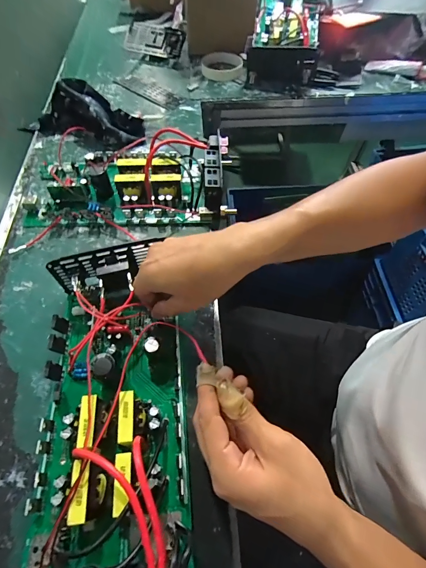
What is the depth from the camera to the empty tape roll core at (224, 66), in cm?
61.2
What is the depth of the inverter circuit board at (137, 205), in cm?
42.2
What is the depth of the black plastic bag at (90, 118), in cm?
49.1
